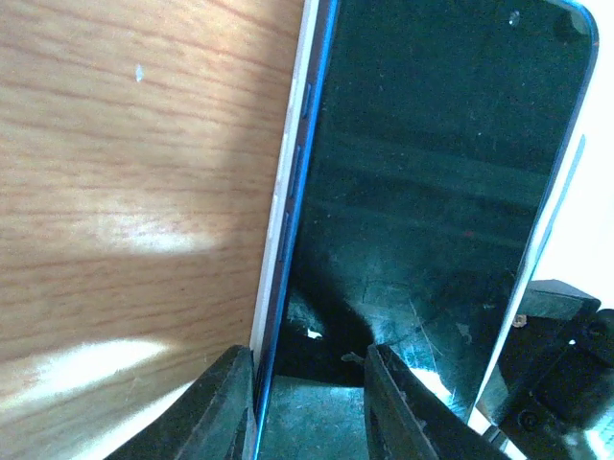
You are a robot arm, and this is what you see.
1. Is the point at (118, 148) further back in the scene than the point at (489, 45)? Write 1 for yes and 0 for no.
0
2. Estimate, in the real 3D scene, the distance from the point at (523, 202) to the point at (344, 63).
Around 5.9 centimeters
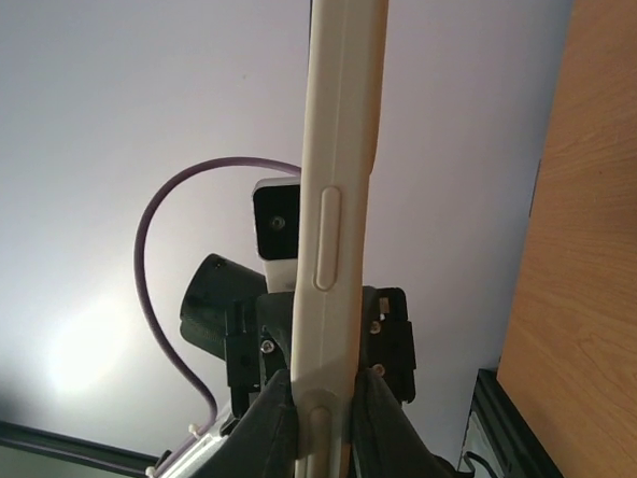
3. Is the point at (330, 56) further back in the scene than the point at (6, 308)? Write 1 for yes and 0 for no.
0
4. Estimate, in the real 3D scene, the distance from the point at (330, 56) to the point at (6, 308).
Around 93.7 centimeters
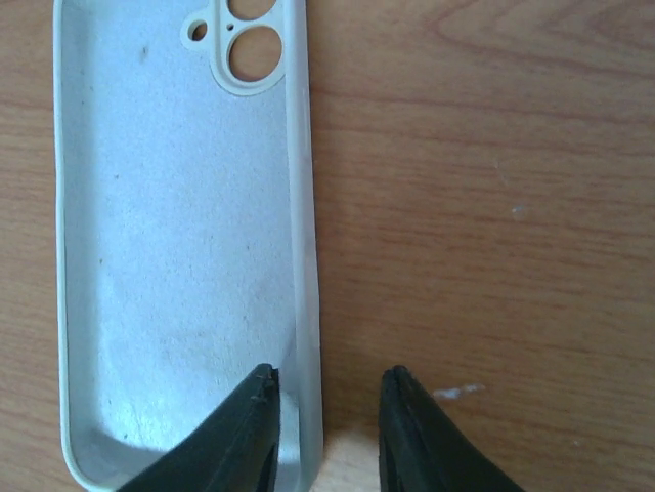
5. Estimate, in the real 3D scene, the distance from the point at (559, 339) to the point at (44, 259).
Around 15.2 centimeters
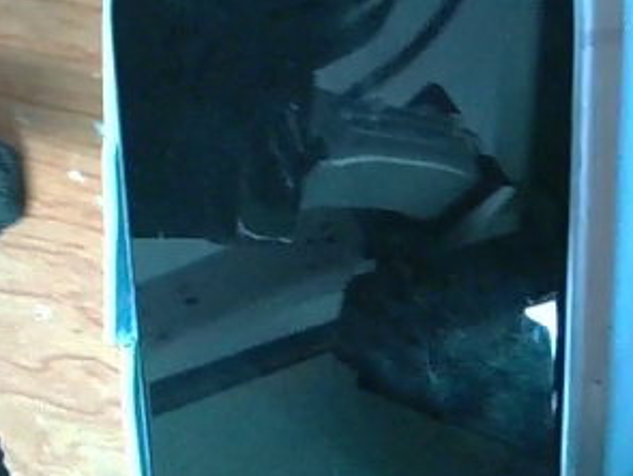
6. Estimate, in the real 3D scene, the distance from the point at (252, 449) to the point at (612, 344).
Around 5.1 centimeters
